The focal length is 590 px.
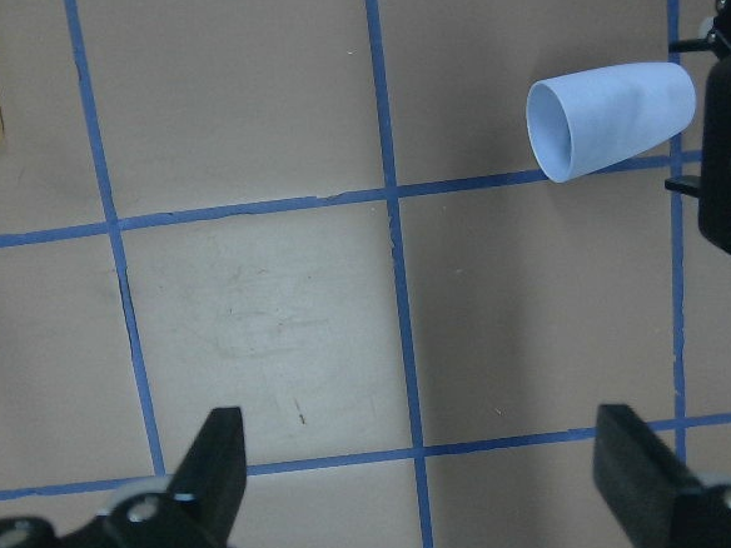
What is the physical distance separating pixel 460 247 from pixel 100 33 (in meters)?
0.341

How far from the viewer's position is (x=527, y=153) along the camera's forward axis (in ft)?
1.601

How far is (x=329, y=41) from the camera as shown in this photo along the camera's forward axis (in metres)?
0.472

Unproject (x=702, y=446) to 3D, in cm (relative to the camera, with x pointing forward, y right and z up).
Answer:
(53.4, 31.2, -15.9)

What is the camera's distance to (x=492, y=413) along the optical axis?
0.530 meters

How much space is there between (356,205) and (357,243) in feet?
0.105

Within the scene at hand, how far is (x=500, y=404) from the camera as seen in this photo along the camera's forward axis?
528mm

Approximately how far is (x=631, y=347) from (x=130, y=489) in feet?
1.560

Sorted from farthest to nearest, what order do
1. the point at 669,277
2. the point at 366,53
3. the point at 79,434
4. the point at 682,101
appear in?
the point at 79,434
the point at 669,277
the point at 366,53
the point at 682,101

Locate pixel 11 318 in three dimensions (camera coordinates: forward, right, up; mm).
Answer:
(518, -310, -39)

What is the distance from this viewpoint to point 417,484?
0.544 metres

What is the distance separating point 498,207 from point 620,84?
131 millimetres

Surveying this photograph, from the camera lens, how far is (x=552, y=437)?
534mm

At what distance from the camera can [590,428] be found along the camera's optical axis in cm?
53.2

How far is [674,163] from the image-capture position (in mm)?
488

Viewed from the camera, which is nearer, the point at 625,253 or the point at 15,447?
the point at 625,253

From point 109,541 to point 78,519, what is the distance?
21.64 inches

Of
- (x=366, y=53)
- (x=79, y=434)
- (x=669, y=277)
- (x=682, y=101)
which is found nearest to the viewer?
(x=682, y=101)

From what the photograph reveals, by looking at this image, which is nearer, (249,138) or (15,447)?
(249,138)

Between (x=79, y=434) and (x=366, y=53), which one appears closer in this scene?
(x=366, y=53)

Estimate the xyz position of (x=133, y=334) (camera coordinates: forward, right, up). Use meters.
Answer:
(0.520, -0.204, -0.054)

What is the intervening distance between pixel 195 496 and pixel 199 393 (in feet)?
1.446

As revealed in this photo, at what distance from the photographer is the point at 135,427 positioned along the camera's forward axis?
536 mm
